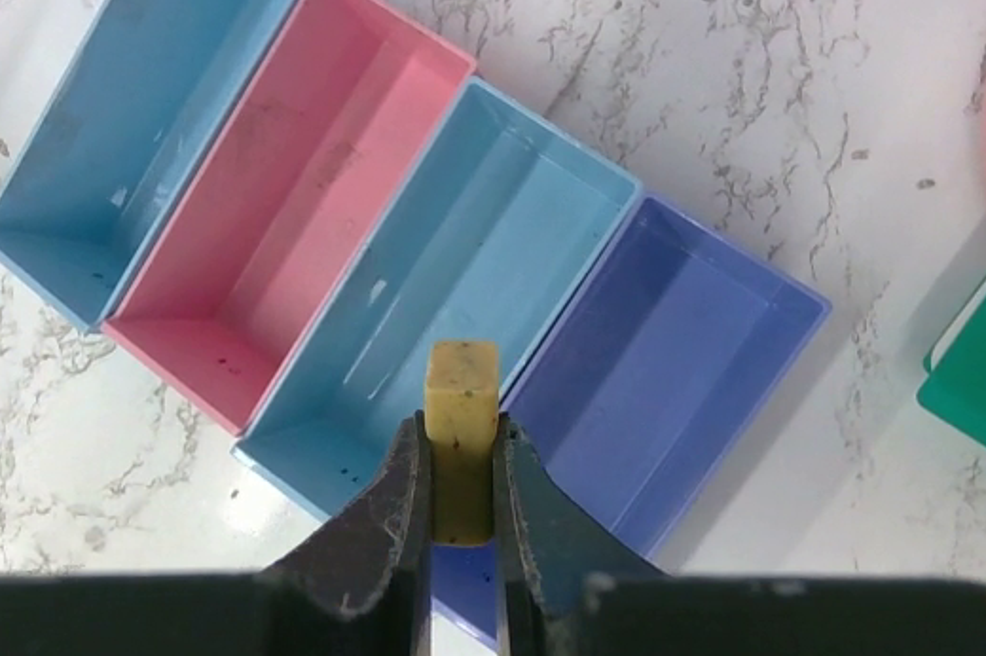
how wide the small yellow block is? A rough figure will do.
1 cm
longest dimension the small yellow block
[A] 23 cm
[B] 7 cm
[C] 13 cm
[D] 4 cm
D
